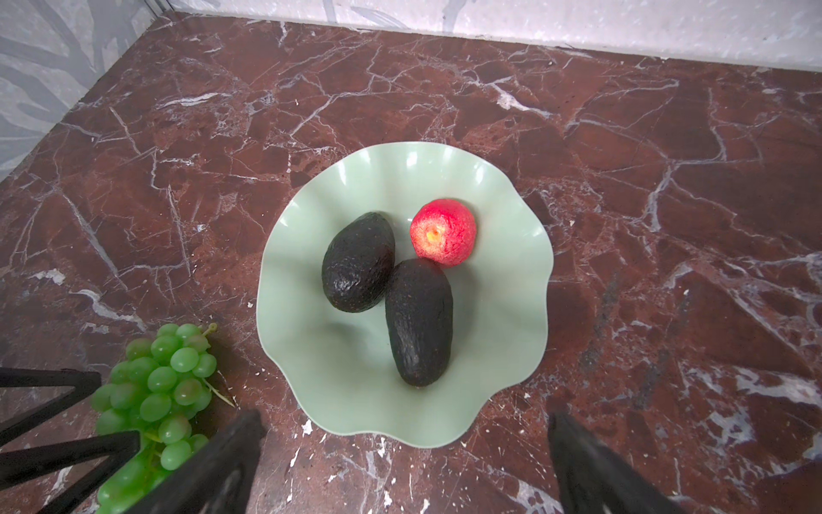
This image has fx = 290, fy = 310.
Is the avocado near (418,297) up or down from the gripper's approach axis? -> Down.
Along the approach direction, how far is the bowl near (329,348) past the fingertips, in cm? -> 12.0 centimetres.
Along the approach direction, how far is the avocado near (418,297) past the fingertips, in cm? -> 12.1 centimetres.
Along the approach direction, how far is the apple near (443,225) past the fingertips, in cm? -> 15.9 centimetres.
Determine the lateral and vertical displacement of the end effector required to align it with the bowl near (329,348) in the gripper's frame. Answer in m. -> Left by 0.056 metres and down by 0.082 metres.
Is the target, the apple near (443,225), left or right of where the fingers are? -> Right.
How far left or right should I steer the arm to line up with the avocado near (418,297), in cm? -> Right by 1.5 centimetres.
